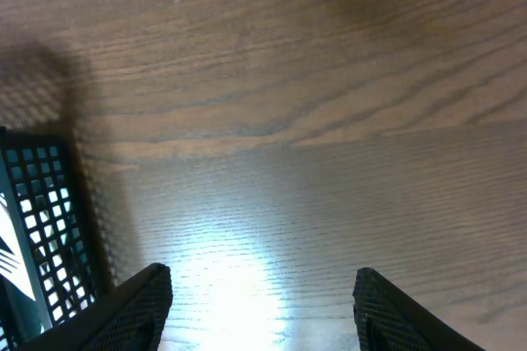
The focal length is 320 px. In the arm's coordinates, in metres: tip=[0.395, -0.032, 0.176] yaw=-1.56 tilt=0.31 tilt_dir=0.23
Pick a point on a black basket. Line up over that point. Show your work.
Black basket: pixel (25, 179)
Spot straight below the gripper: (276, 187)
Offset right in the picture ~ -0.182 m
Offset up in the picture ~ 0.013 m
Picture right, in the arm's axes = (cos(yaw), sin(yaw)) = (cos(-1.56), sin(-1.56)) = (0.011, -1.000)
Picture up, in the arm's axes = (-sin(yaw), cos(yaw)) = (1.000, 0.011)
Move = offset right * picture right + offset up * picture up = -0.182 * (0.011, -1.000) + 0.013 * (1.000, 0.011) = (0.011, 0.182) m
Goal = tip + move = (0.395, -0.032) + (0.011, 0.182) = (0.406, 0.150) m
Distance to move = sqrt(0.011**2 + 0.182**2) = 0.182 m
Already lined up (within 0.02 m)? 0.182 >= 0.02, so no
